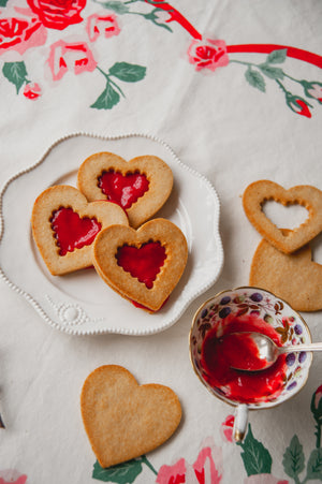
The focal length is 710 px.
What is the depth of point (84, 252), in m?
0.576
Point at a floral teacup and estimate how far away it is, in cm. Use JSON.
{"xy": [243, 320], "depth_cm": 56.2}
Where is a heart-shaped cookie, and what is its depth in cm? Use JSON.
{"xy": [126, 414], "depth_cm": 54.2}
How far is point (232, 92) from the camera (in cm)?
70.0
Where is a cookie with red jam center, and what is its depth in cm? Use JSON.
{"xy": [127, 184], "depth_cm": 61.8}
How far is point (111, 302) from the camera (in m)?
0.575
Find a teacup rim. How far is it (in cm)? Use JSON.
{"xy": [225, 398], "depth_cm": 51.7}
